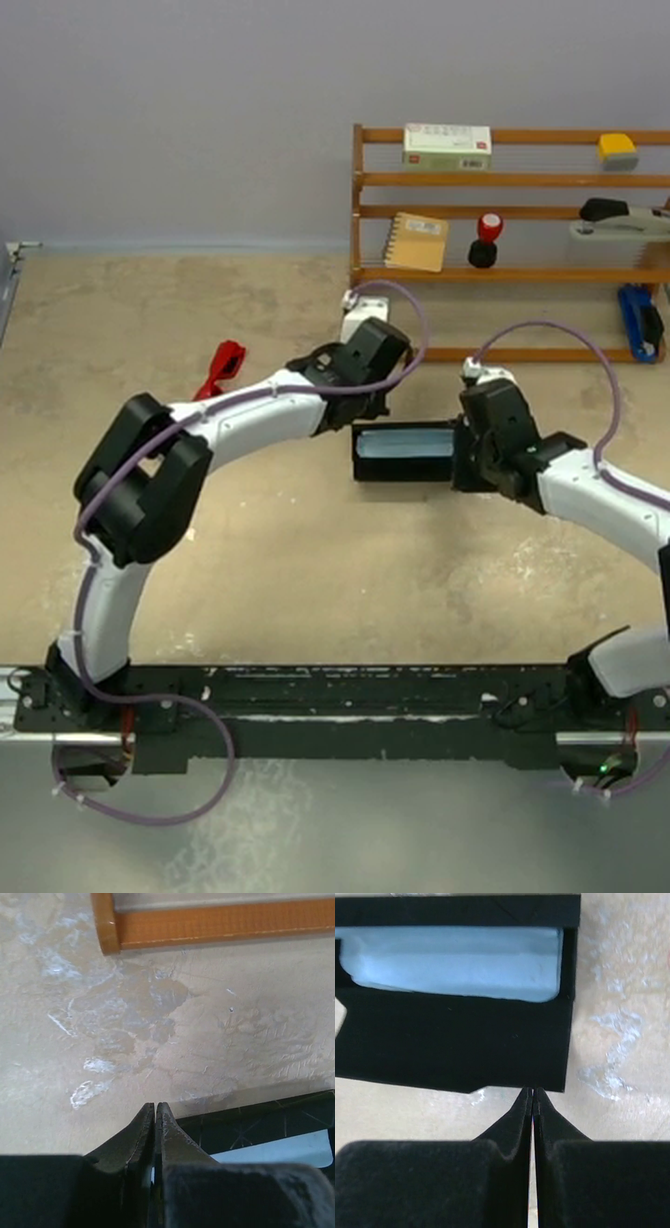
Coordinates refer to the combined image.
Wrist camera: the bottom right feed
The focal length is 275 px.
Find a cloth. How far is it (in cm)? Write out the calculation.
Pixel: (453, 959)
Opposite edges: (339, 963), (560, 964)
Size in the image = √((560 - 339)² + (964 - 963)²) = 221 px
Real size ≈ 14.4 cm
Depth = focal length · real size / size in the image = 275 · 14.4 / 221 = 17.9 cm
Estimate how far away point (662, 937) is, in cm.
15.4
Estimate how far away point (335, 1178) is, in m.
0.032
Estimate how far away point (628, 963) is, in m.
0.160
